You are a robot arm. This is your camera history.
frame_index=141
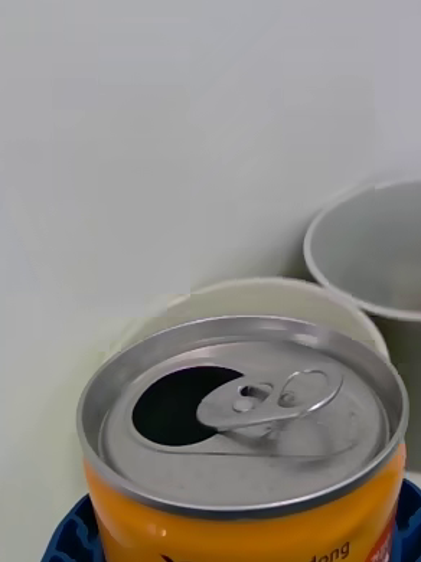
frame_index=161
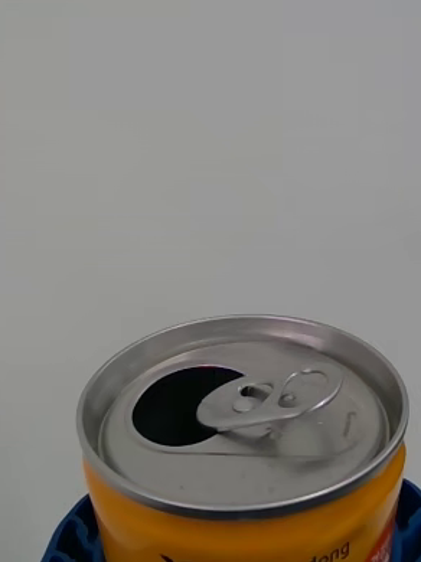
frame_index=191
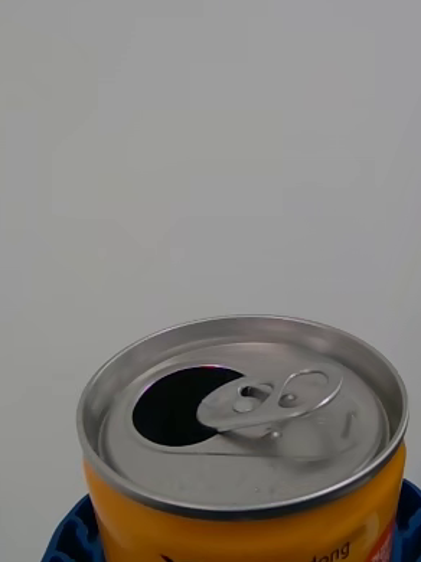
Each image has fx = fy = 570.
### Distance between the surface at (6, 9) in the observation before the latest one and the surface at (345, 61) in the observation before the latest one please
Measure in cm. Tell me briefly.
Approximately 22 cm.

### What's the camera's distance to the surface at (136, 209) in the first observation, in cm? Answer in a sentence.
The camera is 41 cm from the surface at (136, 209) in the first observation.

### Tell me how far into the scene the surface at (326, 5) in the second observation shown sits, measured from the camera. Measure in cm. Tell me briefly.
Approximately 34 cm.

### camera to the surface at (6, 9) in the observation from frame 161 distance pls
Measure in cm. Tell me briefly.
Approximately 23 cm.

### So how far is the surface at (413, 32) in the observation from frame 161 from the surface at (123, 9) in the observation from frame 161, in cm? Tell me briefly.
24 cm

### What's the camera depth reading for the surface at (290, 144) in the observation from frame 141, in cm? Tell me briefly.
Around 47 cm.

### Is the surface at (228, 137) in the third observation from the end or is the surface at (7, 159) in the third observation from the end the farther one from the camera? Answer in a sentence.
The surface at (228, 137) in the third observation from the end is further away.

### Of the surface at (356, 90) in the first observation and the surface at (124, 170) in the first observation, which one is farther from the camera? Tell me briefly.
The surface at (356, 90) in the first observation, by depth.

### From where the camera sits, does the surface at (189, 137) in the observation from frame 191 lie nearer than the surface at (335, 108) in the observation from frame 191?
Yes

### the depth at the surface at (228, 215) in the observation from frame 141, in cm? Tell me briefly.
Around 47 cm.

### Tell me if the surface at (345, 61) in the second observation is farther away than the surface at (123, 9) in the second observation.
Yes

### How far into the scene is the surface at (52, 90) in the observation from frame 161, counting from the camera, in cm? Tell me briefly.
25 cm or so.

